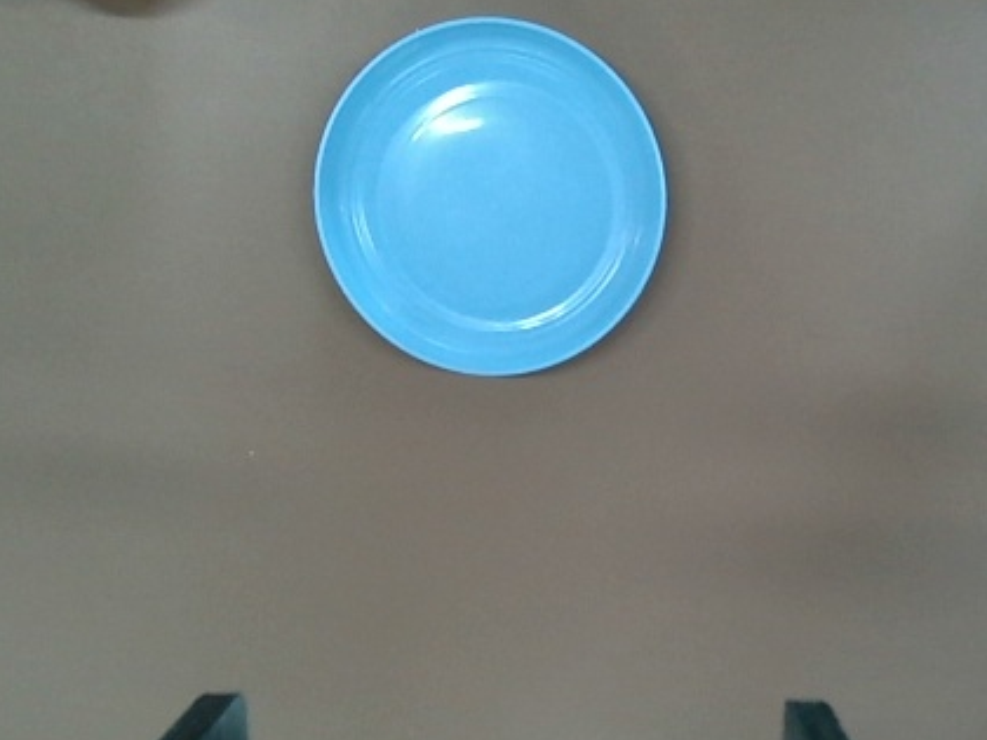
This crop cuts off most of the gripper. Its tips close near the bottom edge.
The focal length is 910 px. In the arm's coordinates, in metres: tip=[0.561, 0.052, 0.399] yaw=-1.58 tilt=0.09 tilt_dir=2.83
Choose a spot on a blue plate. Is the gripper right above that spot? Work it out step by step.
Blue plate: pixel (492, 182)
Spot straight below the gripper: (576, 359)
Offset right in the picture: about -0.047 m
Offset up in the picture: about 0.105 m
Picture right, in the arm's axes = (cos(yaw), sin(yaw)) = (cos(-1.58), sin(-1.58)) = (-0.009, -1.000)
Picture up, in the arm's axes = (-sin(yaw), cos(yaw)) = (1.000, -0.009)
Move = offset right * picture right + offset up * picture up = -0.047 * (-0.009, -1.000) + 0.105 * (1.000, -0.009) = (0.105, 0.046) m
Target = tip + move = (0.561, 0.052) + (0.105, 0.046) = (0.666, 0.098) m
Length of the move = sqrt(0.105^2 + 0.046^2) = 0.115 m
Lined up (within 0.02 m)? 0.115 >= 0.02, so no
